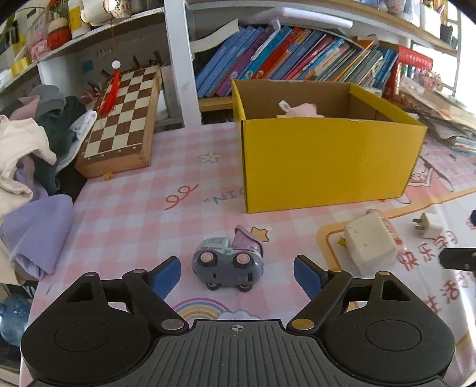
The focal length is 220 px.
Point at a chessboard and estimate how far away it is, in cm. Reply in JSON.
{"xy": [118, 143], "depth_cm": 33.8}
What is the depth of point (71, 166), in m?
0.327
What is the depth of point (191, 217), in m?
0.271
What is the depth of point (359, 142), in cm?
20.7
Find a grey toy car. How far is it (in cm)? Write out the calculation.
Position in the image: (219, 263)
Opposite edges: (193, 258), (262, 258)
Span in pixels = 262 - 193 = 69 px
True span ≈ 5.8 cm
Depth = focal length · true span / span in pixels = 220 · 5.8 / 69 = 18.5 cm
